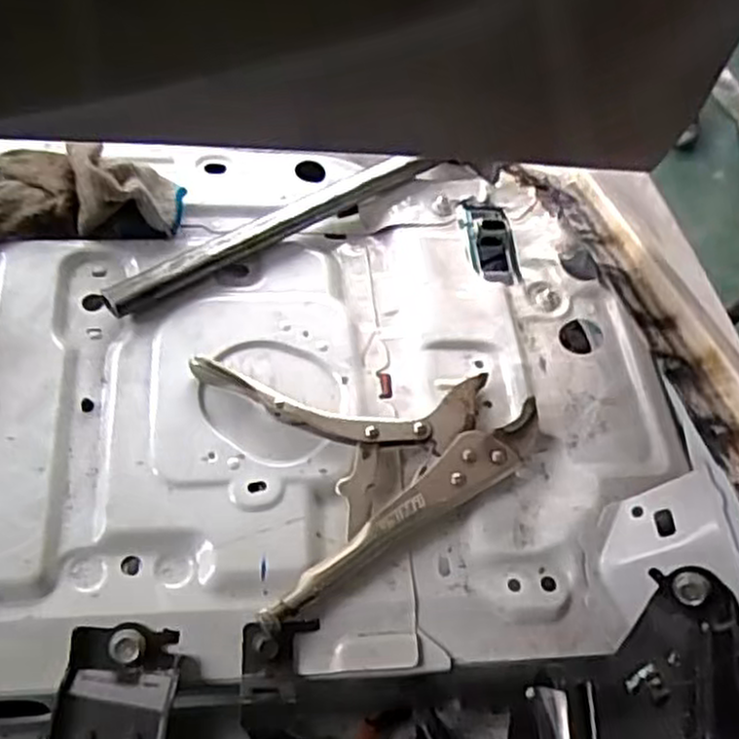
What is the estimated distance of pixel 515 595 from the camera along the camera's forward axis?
446mm

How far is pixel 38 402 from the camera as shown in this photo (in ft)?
1.561

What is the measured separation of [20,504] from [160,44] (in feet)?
0.866

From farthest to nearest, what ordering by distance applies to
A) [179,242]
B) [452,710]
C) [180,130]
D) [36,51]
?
1. [179,242]
2. [452,710]
3. [180,130]
4. [36,51]

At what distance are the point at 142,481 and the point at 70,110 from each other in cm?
20.7

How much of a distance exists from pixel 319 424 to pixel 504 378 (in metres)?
0.132

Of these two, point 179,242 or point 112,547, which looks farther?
point 179,242

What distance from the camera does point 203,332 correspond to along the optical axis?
50.9 cm

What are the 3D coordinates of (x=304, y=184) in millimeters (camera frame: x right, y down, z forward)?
(-51, -141, 607)

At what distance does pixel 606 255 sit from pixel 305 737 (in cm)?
38.0

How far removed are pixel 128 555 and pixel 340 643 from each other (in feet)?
0.437

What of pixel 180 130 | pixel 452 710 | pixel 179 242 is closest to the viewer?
pixel 180 130

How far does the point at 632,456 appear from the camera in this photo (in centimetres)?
49.6

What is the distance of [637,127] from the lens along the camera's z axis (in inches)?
18.86

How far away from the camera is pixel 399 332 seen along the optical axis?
0.534 meters

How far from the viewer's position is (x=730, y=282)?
2254 millimetres

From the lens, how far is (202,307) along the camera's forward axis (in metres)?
0.523

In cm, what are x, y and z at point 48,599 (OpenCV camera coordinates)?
(-18.1, 12.9, 41.3)

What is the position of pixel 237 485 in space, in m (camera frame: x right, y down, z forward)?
(-0.080, 0.070, 0.453)

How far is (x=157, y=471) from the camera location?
17.91 inches

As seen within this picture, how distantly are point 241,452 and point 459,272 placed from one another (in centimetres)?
21.0

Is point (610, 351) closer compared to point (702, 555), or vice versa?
point (702, 555)

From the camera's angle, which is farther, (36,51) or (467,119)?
(467,119)
